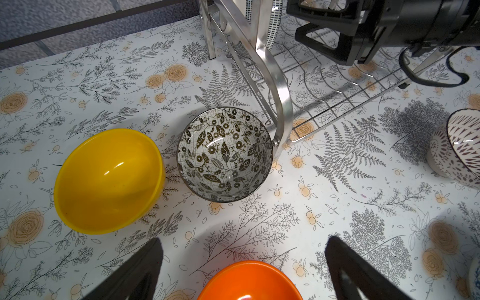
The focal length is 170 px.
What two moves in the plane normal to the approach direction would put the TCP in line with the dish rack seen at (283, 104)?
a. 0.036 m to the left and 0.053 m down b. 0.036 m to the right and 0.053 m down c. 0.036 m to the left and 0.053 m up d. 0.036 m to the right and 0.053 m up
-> d. 0.036 m to the right and 0.053 m up
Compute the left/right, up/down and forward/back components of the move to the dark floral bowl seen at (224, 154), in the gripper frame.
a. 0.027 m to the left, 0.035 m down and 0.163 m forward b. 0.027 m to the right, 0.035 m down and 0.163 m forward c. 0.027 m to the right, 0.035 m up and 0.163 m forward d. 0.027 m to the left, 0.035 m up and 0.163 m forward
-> a. 0.027 m to the left, 0.035 m down and 0.163 m forward
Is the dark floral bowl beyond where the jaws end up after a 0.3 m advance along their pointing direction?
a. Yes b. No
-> b. No
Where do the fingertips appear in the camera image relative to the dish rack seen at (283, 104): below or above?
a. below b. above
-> a. below
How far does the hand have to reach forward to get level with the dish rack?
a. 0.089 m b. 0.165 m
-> a. 0.089 m
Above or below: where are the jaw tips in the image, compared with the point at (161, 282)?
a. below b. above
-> b. above
